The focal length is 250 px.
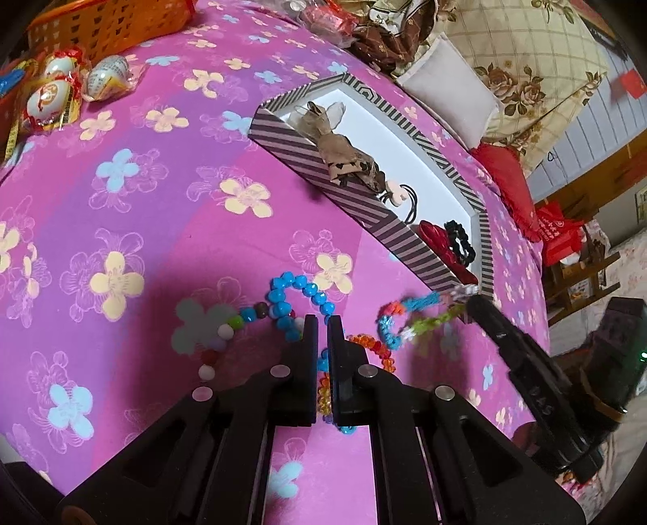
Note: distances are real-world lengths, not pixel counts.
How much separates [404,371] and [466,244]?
0.223m

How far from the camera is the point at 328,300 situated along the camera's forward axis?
7.26 inches

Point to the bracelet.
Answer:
(409, 323)

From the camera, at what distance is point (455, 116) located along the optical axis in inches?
26.85

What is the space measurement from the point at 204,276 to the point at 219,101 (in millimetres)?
189

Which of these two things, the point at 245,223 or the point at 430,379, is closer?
the point at 245,223

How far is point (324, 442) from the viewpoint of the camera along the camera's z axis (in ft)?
0.461

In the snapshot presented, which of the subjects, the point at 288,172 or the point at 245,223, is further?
the point at 288,172

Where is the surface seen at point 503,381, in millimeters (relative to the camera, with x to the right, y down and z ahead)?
(295, 189, 287)

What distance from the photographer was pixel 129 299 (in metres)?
0.116

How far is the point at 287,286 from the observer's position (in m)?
0.172

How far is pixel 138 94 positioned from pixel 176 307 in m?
0.223

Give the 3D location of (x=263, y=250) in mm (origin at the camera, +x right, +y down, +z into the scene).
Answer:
(-40, -10, 173)

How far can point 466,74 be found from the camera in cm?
63.5

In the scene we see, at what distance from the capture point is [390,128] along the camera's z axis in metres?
0.341

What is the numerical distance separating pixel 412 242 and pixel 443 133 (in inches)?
19.52

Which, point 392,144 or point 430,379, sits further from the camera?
point 392,144

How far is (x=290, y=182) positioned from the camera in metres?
0.208
